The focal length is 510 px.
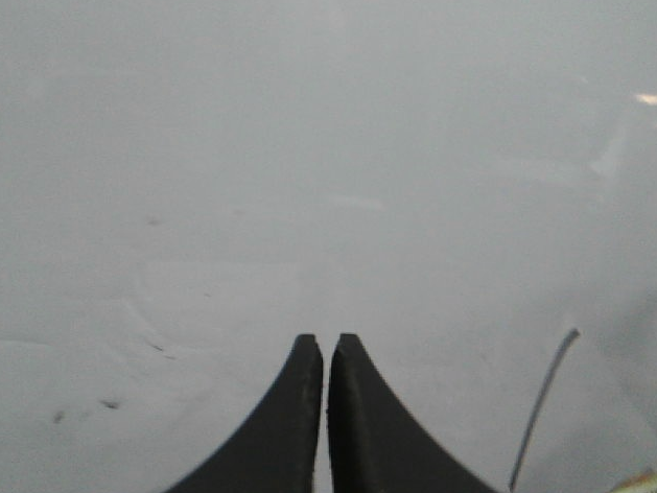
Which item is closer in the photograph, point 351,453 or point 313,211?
point 351,453

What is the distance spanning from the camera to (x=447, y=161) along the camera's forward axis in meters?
0.225

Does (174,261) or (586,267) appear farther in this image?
(586,267)

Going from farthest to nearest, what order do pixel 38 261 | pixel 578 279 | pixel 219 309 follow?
pixel 578 279
pixel 219 309
pixel 38 261

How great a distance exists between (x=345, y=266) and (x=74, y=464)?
0.127 metres

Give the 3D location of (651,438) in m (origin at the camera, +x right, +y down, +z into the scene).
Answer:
(0.217, 0.128, 0.354)

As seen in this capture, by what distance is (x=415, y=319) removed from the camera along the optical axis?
0.241 metres

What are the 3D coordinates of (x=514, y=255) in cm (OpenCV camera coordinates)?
(9.1, 0.4, 25.4)

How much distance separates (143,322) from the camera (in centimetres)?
19.2

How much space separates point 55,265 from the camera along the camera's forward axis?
17.6 centimetres

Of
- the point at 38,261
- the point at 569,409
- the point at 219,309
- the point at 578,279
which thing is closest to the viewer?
the point at 38,261

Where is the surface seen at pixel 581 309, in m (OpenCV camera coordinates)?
(0.138, 0.034, 0.285)

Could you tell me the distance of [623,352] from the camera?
312mm

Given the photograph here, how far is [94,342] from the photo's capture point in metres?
0.188

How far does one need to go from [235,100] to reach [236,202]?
3.7 centimetres

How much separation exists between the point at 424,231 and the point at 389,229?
18 millimetres

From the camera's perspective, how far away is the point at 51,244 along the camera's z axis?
173mm

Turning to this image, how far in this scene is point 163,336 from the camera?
19.7 cm

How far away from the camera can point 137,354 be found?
195mm

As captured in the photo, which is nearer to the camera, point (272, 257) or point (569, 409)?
point (272, 257)

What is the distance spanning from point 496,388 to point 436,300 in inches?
2.79

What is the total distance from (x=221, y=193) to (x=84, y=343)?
0.235 ft

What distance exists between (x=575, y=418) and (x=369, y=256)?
18.4 cm
